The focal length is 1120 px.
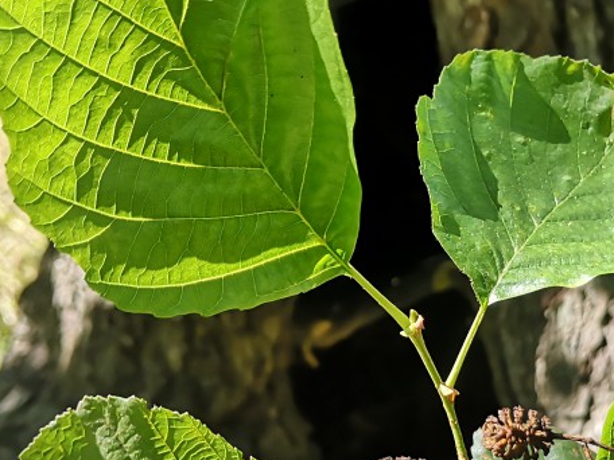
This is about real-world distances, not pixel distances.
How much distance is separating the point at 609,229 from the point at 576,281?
38 millimetres

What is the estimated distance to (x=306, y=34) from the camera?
1.64 feet

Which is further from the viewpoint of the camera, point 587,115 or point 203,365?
point 203,365

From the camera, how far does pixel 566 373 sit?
1579mm

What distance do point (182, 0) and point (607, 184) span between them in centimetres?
22

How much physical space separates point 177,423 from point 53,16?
0.18 metres

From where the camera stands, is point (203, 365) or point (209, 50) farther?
point (203, 365)

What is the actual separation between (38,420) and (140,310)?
1515 mm

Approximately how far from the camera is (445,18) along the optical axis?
1.66 meters

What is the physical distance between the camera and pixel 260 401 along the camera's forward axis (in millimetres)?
1949

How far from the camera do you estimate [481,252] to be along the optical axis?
538 millimetres

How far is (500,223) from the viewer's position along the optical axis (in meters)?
0.54

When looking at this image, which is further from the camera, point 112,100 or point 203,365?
point 203,365

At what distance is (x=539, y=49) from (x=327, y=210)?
1104 mm

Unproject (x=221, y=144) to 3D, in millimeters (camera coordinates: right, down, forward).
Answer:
(-38, -39, 510)

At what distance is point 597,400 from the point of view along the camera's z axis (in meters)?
1.54

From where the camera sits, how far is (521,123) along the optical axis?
0.55 meters

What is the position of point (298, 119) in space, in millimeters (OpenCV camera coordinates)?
(-4, -50, 510)

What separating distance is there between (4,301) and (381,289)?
10.4ft

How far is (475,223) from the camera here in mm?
538

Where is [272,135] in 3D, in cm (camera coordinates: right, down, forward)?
(-2, -4, 51)
